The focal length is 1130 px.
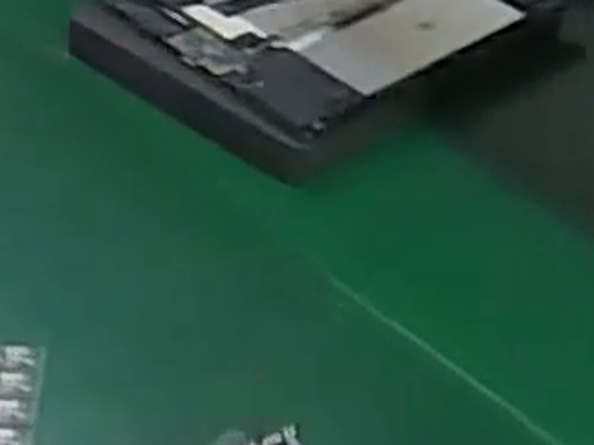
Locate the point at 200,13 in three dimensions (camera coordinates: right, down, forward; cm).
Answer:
(-4.7, -10.2, 54.6)

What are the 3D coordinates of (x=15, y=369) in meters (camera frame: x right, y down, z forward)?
(-0.100, 0.052, 0.394)

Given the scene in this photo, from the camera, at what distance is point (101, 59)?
539 millimetres

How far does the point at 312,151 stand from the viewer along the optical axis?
1.586ft

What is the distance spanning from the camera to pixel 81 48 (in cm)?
54.4

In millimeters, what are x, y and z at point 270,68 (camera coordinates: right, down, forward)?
(-12, -71, 516)

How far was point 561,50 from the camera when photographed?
0.622m

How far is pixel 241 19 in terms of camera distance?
551 millimetres

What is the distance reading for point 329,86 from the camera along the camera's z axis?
0.506 m

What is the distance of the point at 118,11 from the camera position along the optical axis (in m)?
0.543

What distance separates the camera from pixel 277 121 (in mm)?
492

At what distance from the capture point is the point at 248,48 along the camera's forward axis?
526mm
